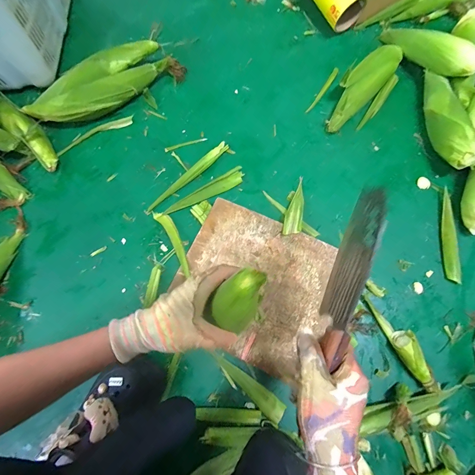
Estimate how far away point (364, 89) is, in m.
0.587
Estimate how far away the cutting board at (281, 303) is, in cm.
52.1
